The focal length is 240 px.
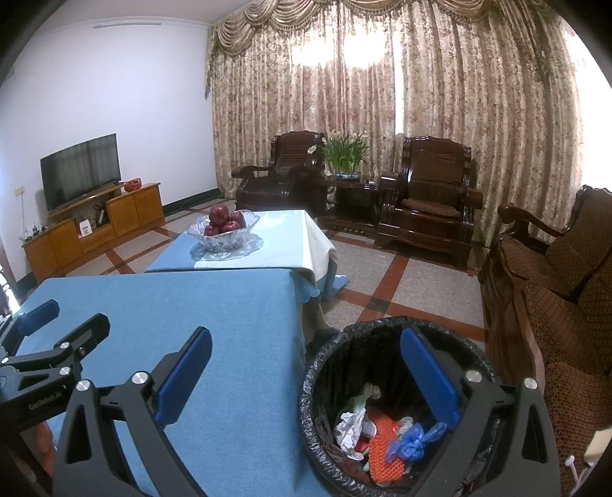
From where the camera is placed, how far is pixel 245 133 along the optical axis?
3146 millimetres

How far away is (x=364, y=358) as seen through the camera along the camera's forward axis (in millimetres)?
407

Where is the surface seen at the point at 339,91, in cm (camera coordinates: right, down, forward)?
(38.4, -194.6, 217.8)

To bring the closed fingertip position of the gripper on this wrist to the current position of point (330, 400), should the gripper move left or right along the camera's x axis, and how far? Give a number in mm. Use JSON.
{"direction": "right", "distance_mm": 42}

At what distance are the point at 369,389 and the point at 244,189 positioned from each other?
248.0 centimetres

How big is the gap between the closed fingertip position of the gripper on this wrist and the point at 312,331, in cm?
72.3

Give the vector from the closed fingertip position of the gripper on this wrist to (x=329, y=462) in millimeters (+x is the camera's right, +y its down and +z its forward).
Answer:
(27, 207, 76)

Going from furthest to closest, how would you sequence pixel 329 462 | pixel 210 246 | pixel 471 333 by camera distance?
1. pixel 471 333
2. pixel 210 246
3. pixel 329 462

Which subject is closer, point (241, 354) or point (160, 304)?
point (241, 354)

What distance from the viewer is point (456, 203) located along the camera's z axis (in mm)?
1818

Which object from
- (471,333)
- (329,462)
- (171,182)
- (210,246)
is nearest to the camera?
(329,462)

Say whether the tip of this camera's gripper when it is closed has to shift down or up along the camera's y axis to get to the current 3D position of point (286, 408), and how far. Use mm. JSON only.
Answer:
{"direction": "down", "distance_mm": 184}

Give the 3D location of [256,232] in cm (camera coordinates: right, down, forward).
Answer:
(-19.9, -11.4, 92.8)

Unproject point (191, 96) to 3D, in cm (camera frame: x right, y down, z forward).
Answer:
(-190.4, -271.0, 284.3)

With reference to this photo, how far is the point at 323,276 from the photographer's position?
1.159 m

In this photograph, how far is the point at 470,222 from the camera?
1.427 meters

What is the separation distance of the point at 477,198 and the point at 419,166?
2.719 ft

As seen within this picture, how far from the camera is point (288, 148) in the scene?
2.684 m

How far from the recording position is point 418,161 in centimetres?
198.5

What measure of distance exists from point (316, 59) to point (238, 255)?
110.93 inches

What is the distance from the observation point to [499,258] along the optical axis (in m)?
1.043

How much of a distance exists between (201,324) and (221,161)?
12.701ft

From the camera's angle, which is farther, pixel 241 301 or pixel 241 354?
pixel 241 301

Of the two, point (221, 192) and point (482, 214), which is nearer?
point (482, 214)

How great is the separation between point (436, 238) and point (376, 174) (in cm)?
116.9

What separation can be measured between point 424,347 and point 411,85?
8.923 feet

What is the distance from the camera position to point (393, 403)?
443 millimetres
